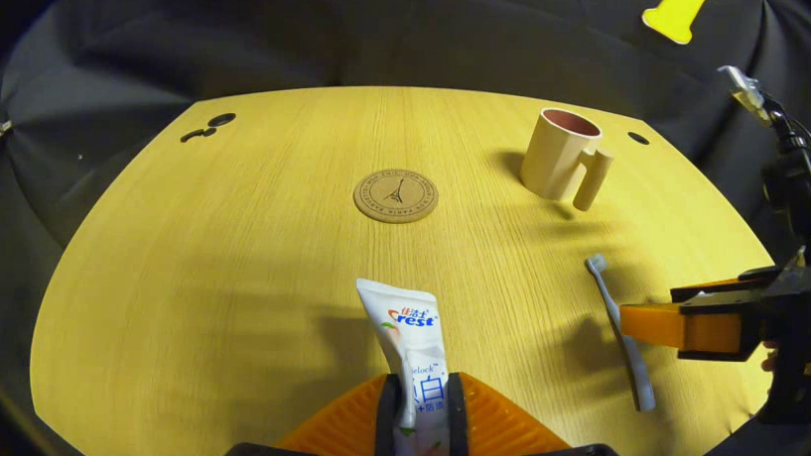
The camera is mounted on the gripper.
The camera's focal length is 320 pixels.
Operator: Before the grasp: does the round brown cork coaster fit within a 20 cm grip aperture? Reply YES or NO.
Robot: YES
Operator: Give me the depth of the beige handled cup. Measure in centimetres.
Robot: ~31.4 cm
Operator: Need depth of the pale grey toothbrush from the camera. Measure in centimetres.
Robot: ~19.5 cm
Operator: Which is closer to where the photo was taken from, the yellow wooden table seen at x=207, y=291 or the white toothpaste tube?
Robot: The white toothpaste tube
